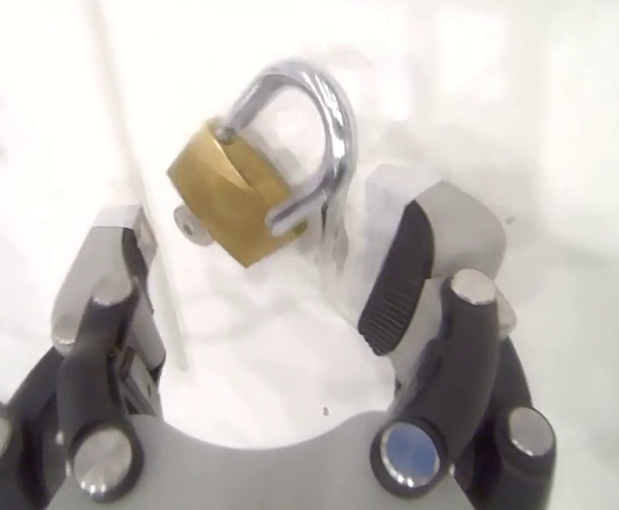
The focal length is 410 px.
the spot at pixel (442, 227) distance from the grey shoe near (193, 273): Not visible.
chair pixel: Chair not visible.
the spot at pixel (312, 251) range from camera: 13.9 cm.
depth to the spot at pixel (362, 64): 10.3 cm.
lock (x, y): (232, 196)
